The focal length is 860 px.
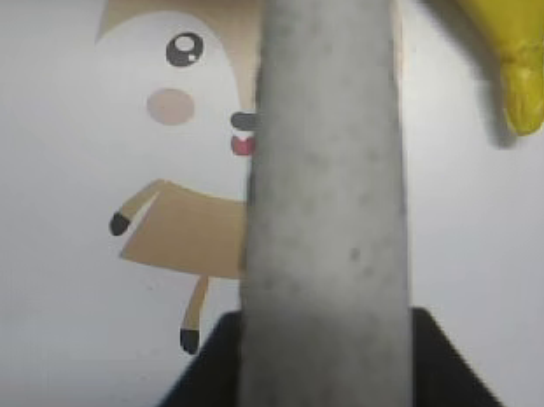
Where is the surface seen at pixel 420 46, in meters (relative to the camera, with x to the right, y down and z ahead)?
(0.044, -0.047, 0.252)

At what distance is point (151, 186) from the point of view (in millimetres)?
252

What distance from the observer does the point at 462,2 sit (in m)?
0.24

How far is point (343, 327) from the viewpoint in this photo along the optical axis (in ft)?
0.28

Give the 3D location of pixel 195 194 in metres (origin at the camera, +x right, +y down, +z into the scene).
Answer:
(-0.022, -0.003, 0.251)

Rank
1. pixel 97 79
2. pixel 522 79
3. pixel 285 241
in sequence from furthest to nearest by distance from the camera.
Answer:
pixel 97 79 > pixel 522 79 > pixel 285 241

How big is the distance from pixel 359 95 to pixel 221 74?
16.5 cm

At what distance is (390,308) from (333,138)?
19 mm

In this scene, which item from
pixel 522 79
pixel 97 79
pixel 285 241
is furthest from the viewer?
pixel 97 79

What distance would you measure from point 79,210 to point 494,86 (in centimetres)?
12.7

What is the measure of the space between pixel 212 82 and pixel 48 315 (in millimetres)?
82

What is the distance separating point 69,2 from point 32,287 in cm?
8.3

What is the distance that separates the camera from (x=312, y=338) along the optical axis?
0.09 m

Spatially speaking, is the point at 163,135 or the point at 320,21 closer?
the point at 320,21

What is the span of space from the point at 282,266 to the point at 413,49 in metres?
0.18

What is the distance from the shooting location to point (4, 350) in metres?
0.25

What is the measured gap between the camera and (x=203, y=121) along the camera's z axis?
0.826 ft

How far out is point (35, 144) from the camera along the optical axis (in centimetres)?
25.2

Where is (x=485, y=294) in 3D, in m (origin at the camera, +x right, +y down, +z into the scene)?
(0.063, 0.027, 0.251)

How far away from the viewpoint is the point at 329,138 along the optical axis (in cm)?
8.9

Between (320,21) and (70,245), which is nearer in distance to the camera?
(320,21)

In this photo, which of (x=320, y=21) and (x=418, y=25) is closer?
(x=320, y=21)

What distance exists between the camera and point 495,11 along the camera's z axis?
229 millimetres
